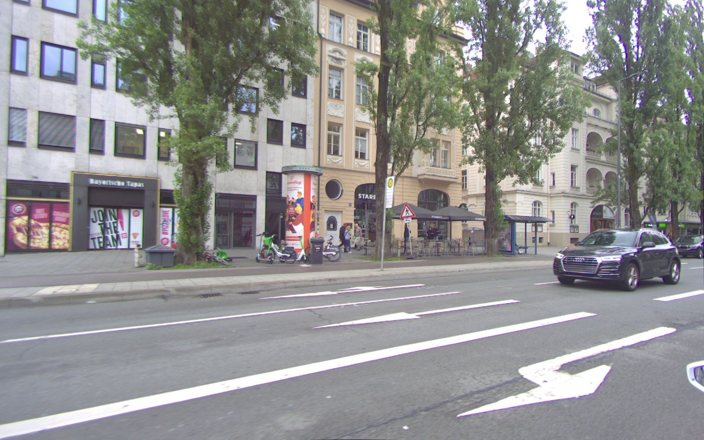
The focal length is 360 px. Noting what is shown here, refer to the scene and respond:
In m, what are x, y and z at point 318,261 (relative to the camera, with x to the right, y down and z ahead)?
(-1.52, 1.58, 15.11)

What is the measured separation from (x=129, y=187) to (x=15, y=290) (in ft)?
43.4

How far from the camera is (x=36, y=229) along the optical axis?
17.6 m

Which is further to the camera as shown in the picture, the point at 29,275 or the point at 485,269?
the point at 485,269

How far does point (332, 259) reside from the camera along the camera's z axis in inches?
638

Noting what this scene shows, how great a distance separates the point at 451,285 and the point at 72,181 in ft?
62.8

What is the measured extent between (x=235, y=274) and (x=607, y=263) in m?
10.5

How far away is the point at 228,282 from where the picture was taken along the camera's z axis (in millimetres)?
9380

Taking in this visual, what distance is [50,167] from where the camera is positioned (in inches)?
702

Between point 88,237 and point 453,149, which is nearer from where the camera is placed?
point 88,237

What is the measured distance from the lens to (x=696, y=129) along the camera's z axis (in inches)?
1688

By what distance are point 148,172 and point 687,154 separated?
59.3 metres

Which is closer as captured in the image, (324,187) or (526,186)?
(324,187)

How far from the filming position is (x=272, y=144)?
77.5ft

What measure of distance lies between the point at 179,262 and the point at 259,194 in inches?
409

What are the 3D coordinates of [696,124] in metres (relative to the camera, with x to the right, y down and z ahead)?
(41.37, -11.38, 43.71)

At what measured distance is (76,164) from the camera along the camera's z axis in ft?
60.0

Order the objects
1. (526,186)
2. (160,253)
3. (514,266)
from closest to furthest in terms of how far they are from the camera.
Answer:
1. (160,253)
2. (514,266)
3. (526,186)

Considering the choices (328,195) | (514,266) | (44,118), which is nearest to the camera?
(514,266)

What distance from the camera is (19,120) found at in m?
17.3

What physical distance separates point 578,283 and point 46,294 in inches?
513

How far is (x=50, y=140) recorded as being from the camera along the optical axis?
17.9 m

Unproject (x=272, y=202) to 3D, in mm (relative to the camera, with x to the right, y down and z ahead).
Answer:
(-5342, -1244, 23623)
